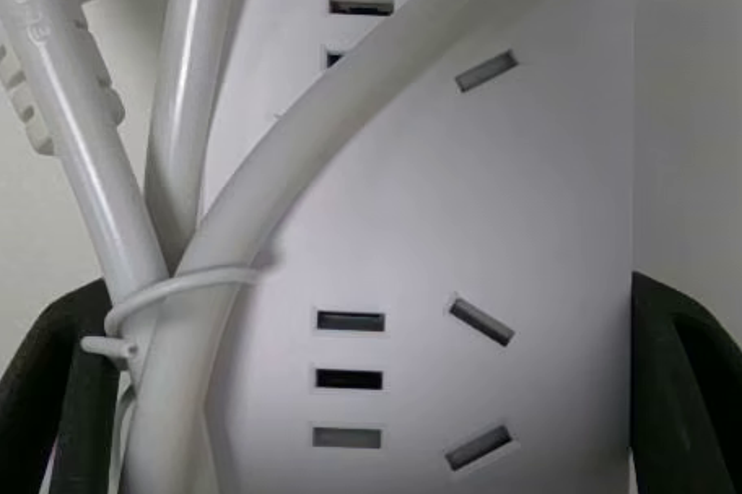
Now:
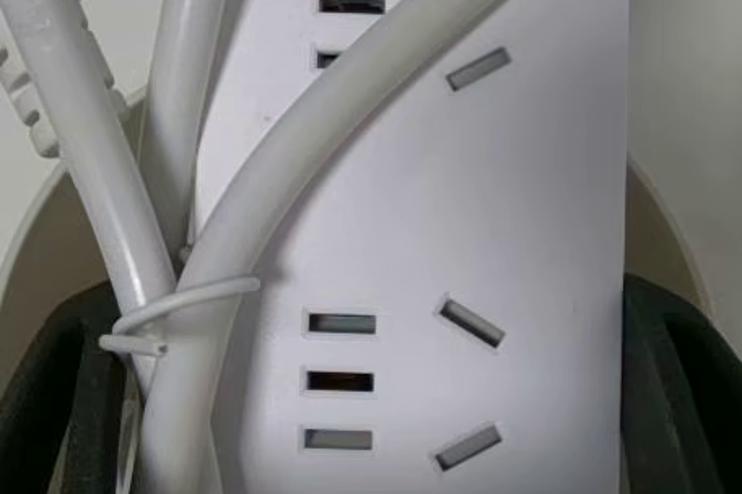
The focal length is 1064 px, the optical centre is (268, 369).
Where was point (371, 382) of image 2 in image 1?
moved
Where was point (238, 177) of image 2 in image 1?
moved
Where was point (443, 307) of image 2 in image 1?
moved
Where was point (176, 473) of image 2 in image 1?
moved
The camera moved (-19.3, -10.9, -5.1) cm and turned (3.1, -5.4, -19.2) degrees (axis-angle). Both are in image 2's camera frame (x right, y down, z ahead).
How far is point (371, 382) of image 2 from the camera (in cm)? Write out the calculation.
In image 1: it moved, so can't triangulate
Depth: about 12.5 cm
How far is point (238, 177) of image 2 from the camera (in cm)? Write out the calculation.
In image 1: it moved, so can't triangulate
Depth: about 11.8 cm
